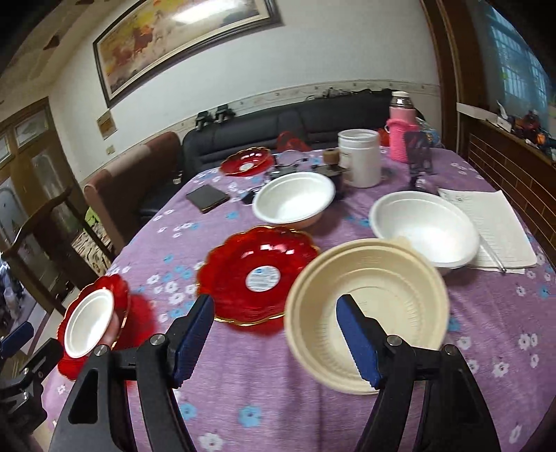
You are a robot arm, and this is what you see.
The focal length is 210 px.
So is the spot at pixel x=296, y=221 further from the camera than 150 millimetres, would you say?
yes
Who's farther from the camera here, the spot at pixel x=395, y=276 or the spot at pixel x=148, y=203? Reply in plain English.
That would be the spot at pixel x=148, y=203.
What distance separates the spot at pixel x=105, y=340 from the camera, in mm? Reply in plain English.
182 millimetres from the camera.
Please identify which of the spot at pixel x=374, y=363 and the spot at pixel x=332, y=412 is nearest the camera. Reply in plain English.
The closer one is the spot at pixel x=374, y=363.
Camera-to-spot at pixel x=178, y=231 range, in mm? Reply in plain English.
Depth: 428 millimetres.
